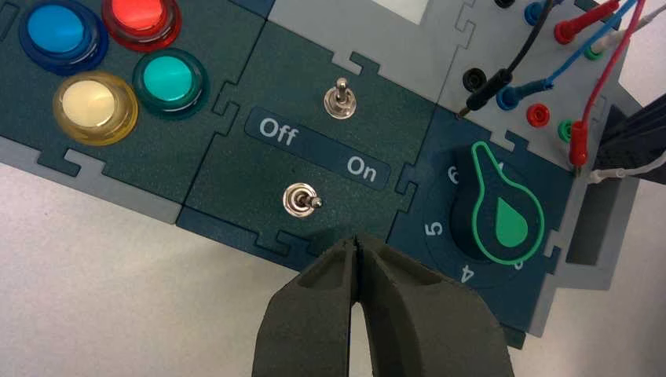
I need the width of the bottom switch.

I'd put it at 1.7 centimetres.

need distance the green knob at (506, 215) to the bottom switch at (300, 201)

10.3 centimetres

